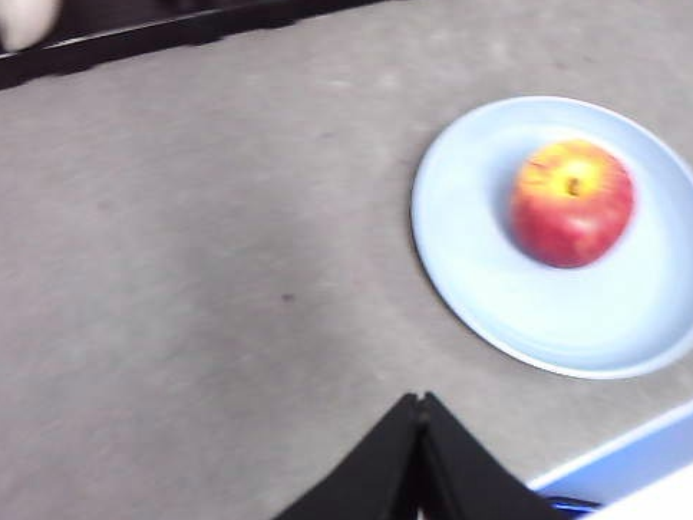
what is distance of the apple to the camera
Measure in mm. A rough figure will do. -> Maybe 378 millimeters.
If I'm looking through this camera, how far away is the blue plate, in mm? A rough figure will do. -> Roughly 406 millimeters from the viewpoint.
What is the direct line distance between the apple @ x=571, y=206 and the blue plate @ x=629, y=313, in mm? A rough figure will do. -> Estimated: 82 millimeters.
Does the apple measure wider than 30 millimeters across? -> yep
